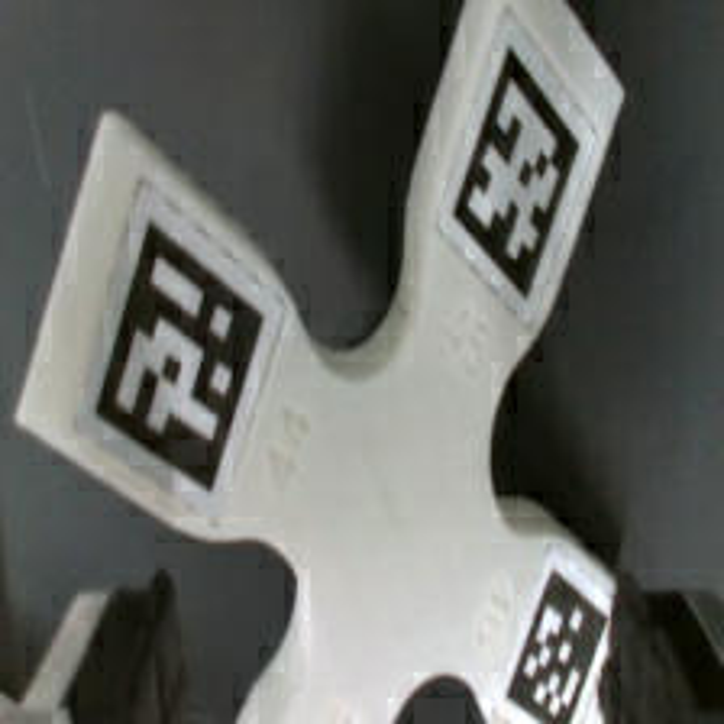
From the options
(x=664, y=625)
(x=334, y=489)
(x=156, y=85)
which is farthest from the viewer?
(x=156, y=85)

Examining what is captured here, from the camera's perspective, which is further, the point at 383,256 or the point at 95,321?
the point at 383,256

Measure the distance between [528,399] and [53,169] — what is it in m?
0.14

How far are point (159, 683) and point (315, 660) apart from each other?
3.2 centimetres

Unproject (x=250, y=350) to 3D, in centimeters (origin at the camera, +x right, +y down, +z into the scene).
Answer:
(-2.0, -0.1, 8.8)

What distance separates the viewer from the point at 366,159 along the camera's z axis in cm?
12.7

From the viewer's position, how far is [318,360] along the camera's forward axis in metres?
0.09

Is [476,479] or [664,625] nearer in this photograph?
[664,625]

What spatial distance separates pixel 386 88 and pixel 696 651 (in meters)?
0.09

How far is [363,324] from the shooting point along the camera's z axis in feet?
0.45

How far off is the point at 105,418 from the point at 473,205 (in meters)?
0.07

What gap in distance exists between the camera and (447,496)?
0.338 feet

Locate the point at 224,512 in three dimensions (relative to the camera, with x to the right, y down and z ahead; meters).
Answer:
(-0.025, 0.016, 0.091)

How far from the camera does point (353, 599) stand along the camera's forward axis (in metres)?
0.10

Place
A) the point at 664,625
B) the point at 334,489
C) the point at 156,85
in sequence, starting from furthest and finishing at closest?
the point at 156,85
the point at 334,489
the point at 664,625

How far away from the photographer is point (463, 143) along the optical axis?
9.3cm

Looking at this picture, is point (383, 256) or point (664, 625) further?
point (383, 256)

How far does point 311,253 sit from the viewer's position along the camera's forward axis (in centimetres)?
13.6

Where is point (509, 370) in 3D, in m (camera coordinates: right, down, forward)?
(0.029, 0.002, 0.103)

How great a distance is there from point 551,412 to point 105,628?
0.10 m

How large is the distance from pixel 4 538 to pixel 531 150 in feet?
0.66

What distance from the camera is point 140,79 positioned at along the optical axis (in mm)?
139

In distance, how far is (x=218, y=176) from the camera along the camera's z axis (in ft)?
0.46
